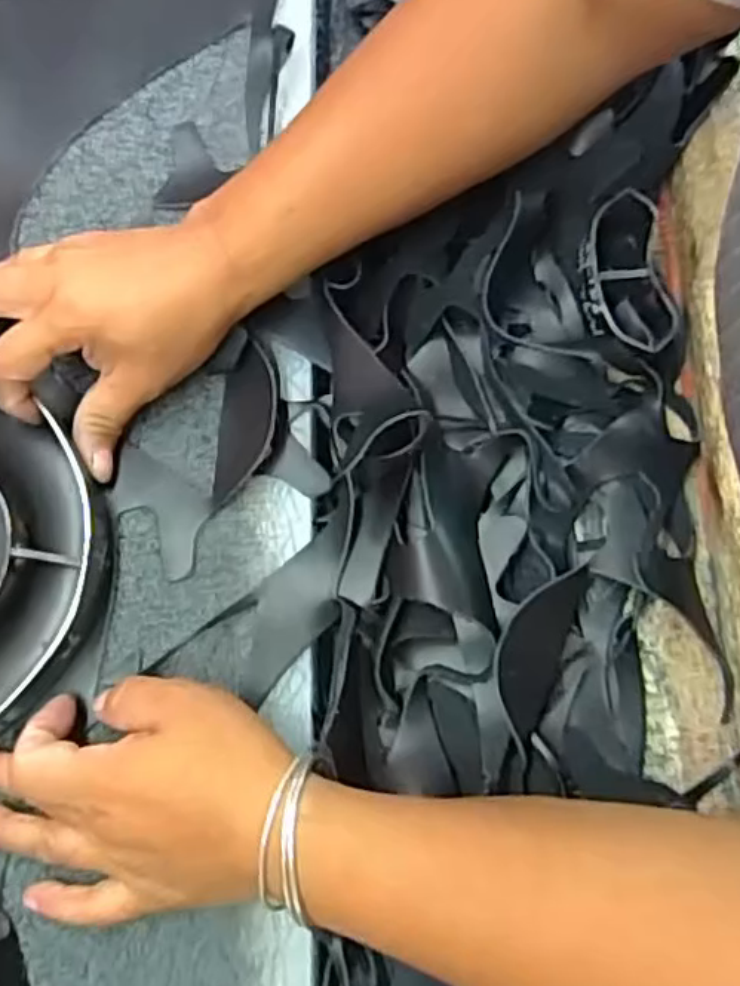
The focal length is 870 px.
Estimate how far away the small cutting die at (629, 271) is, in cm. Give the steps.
Opposite edges: (618, 192), (652, 355)
Physical size: about 7.9 cm
Size in the image = sqrt((652 - 618)^2 + (355 - 192)^2) = 167 px
Distance = focal length * physical size / size in the image = 870 * 7.9 / 167 = 41.2 cm
